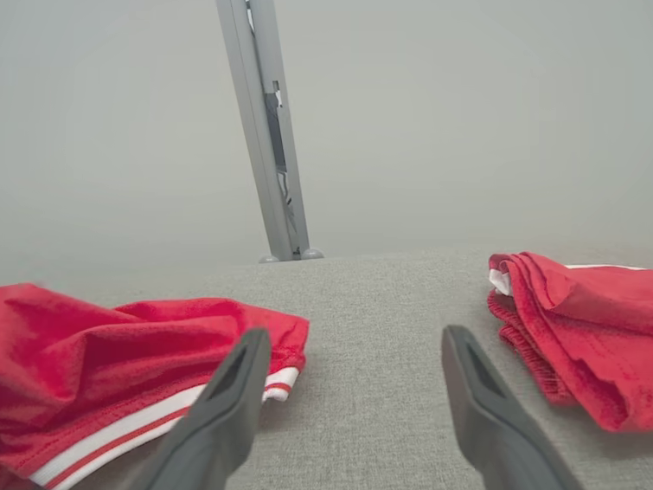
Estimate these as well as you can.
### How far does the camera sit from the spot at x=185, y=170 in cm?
68.9

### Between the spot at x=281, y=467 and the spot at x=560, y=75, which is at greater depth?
spot at x=560, y=75

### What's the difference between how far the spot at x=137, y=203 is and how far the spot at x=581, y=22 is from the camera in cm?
12.3

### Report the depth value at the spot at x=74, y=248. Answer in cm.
74.8

